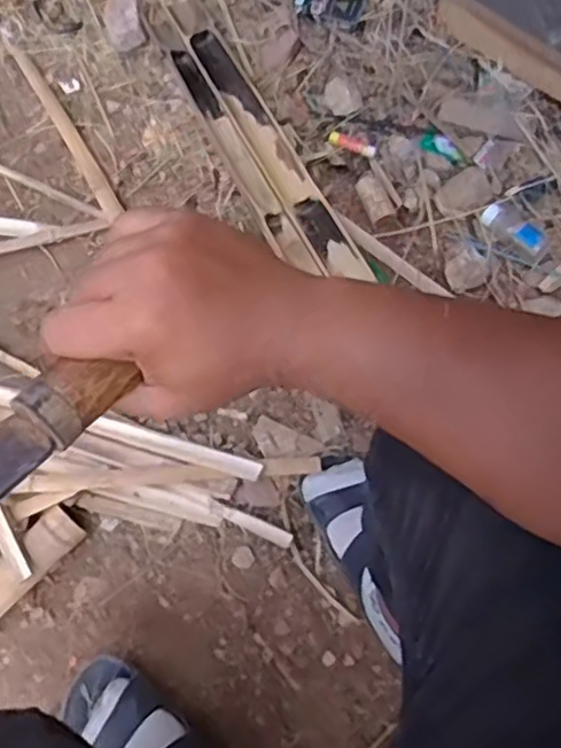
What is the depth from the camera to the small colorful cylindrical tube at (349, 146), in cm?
106.7
